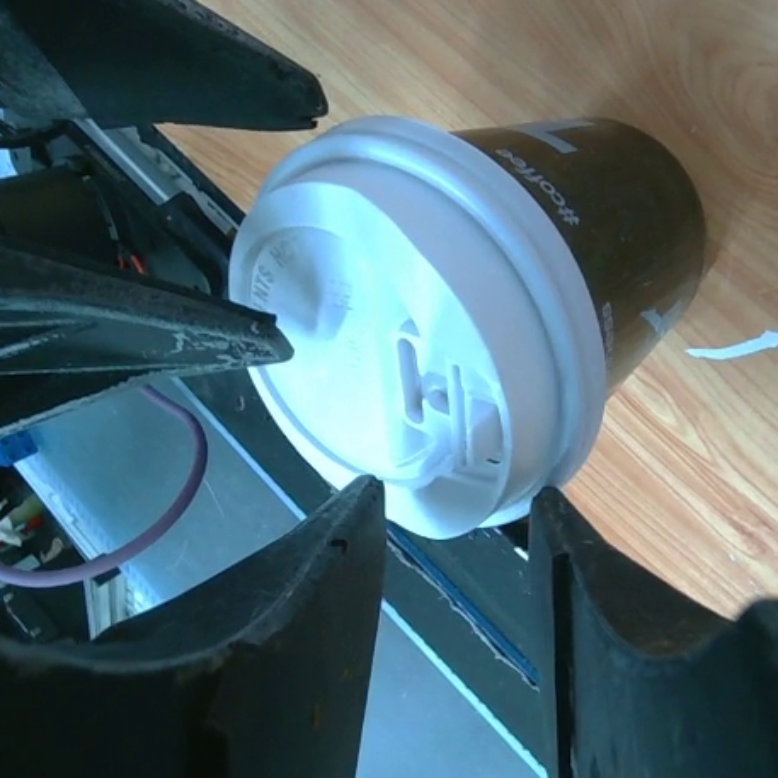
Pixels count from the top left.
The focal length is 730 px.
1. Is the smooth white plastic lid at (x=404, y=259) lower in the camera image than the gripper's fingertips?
no
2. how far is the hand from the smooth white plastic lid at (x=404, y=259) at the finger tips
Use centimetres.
5
